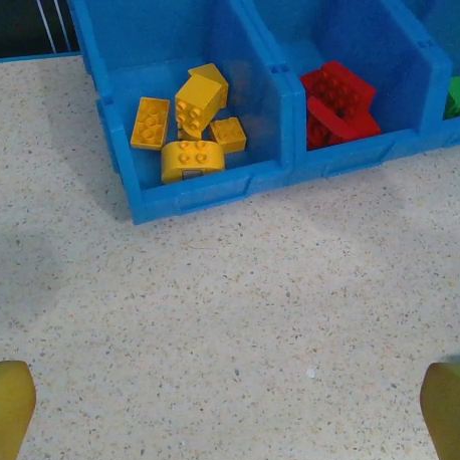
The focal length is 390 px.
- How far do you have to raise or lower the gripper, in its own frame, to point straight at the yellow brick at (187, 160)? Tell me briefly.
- Move the gripper 2.7 centimeters down.
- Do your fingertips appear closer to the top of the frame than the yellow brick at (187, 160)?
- No.
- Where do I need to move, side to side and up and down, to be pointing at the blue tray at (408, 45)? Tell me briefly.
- 17.3 centimeters right and 7.1 centimeters up, then it's aligned.
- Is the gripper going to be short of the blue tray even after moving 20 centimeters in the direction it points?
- Yes.
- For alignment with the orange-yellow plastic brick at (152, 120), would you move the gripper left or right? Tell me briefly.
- Left!
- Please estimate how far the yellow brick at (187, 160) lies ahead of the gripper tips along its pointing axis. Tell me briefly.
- 29.4 centimeters in the pointing direction.
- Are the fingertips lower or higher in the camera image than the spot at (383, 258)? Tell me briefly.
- The fingertips are lower in the camera image.
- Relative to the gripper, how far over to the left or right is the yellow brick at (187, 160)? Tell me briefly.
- Roughly 3.7 centimeters left for the yellow brick at (187, 160).
